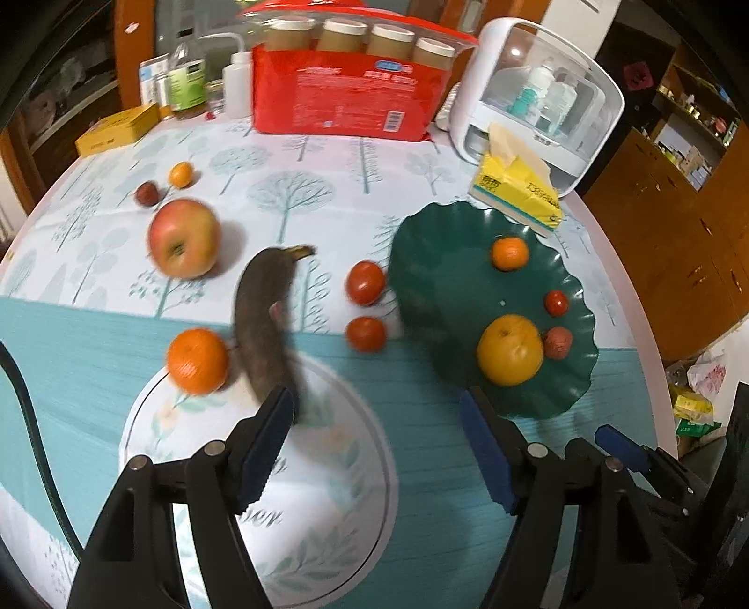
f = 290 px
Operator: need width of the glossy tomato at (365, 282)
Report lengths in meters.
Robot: Side to side, the width of the glossy tomato at (365, 282) is about 0.030 meters.
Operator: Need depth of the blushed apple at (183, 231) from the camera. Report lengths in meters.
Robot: The depth of the blushed apple at (183, 231) is 0.177 meters.
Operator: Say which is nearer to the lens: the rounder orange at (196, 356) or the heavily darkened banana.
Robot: From the camera's viewpoint, the closer of the rounder orange at (196, 356) and the heavily darkened banana is the rounder orange.
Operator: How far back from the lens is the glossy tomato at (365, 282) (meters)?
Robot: Looking through the camera, the glossy tomato at (365, 282) is about 0.218 meters away.
